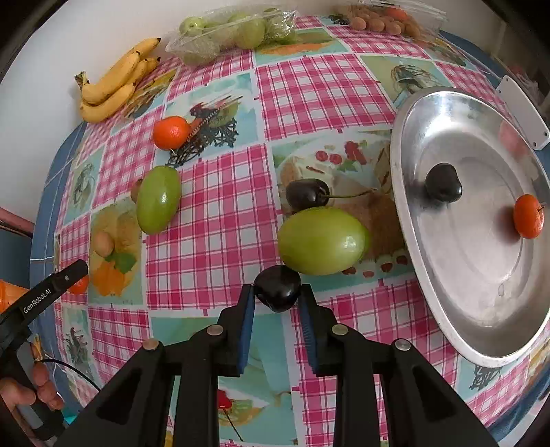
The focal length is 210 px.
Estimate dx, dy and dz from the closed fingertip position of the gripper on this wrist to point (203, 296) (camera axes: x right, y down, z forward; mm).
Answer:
(-53, 8, 15)

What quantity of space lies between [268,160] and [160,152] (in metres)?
0.127

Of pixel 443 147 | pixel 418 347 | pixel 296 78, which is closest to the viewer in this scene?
pixel 418 347

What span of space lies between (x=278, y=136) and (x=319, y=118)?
0.040 m

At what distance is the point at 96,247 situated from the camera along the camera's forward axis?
16.1 cm

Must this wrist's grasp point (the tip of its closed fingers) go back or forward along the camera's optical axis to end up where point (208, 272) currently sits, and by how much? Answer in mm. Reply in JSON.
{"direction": "forward", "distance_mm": 18}

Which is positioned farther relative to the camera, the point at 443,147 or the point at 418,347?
the point at 443,147

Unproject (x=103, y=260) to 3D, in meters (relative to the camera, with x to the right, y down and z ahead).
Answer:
(-0.191, 0.028, 0.178)

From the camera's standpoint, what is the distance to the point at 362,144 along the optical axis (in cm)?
14.3

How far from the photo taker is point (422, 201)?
12.2cm

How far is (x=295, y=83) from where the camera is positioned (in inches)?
6.73

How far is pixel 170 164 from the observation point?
7.16 inches

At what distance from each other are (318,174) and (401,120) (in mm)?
74

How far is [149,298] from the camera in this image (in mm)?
154

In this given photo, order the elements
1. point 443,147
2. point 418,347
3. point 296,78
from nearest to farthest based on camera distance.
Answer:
point 418,347, point 443,147, point 296,78

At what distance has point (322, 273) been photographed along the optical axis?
10.8 centimetres

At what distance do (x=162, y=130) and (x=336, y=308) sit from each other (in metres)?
0.207

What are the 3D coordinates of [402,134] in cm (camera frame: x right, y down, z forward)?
(8.2, -6.5, 10.5)

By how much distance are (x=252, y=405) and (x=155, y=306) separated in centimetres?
11.1

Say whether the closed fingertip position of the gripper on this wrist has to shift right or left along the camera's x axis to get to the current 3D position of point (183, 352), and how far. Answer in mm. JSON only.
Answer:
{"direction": "left", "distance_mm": 37}

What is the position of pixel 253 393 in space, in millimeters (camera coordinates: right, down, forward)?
(-14, 111, 119)

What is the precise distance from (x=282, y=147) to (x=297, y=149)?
0.042 feet

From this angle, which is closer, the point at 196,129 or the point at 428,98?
the point at 428,98

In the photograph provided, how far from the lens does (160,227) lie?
0.149 meters

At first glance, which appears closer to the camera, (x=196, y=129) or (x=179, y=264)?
(x=179, y=264)

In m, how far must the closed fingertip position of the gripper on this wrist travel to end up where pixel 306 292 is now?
0.027

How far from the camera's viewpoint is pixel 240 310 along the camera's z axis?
0.091 meters
